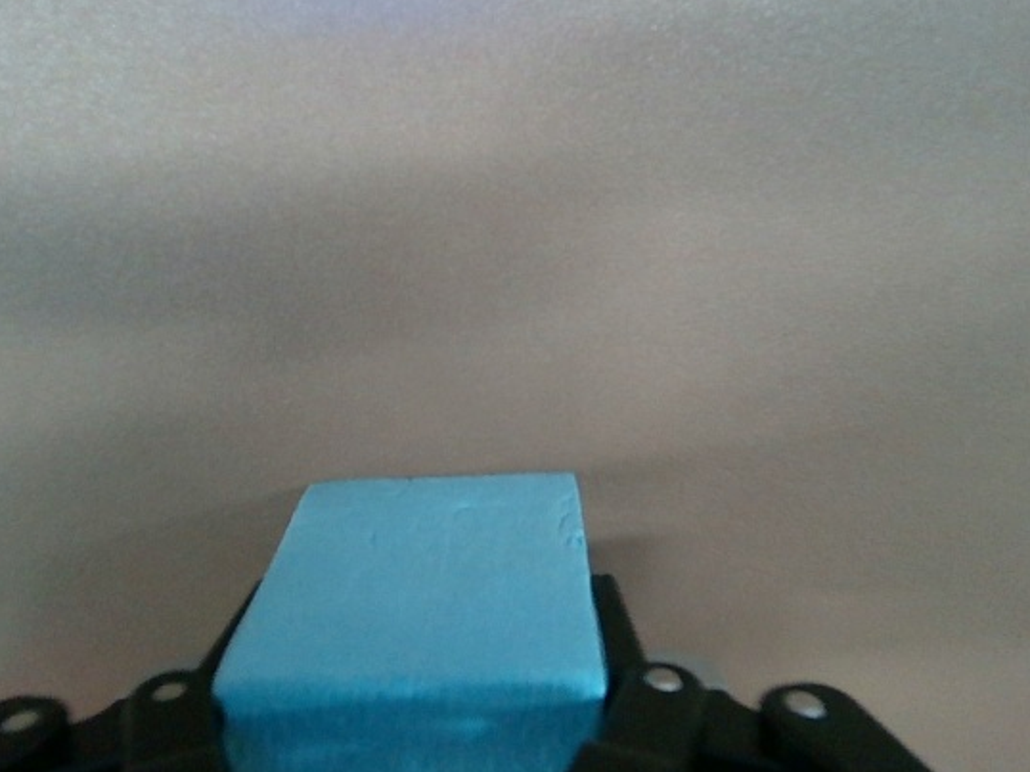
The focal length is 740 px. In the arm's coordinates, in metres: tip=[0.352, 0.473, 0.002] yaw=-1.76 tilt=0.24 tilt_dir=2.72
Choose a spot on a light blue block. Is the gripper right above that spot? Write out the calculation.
Light blue block: at (416, 590)
Where the gripper would land: (442, 578)
Error right in the image ≈ 0.000 m
Error up in the image ≈ 0.026 m
Image right, in the arm's axes = (cos(yaw), sin(yaw)) = (cos(-1.76), sin(-1.76)) = (-0.188, -0.982)
Image up, in the arm's axes = (-sin(yaw), cos(yaw)) = (0.982, -0.188)
Move = error right × image right + error up × image up = 0.000 × (-0.188, -0.982) + 0.026 × (0.982, -0.188) = (0.026, -0.005) m
New position = tip + move = (0.352, 0.473) + (0.026, -0.005) = (0.378, 0.468) m
Distance to move = √(0.026² + (-0.005)²) = 0.026 m
Lined up (within 0.02 m)? 0.026 ≥ 0.02, so no
